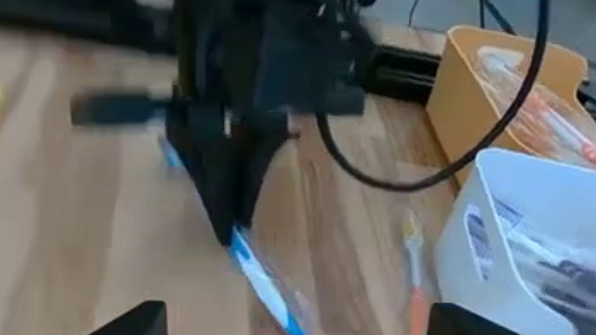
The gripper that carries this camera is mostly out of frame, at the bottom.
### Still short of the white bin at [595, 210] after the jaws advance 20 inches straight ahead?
no

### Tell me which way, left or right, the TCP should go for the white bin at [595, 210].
right

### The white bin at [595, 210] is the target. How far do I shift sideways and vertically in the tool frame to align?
9.0 inches to the right; 2.5 inches down

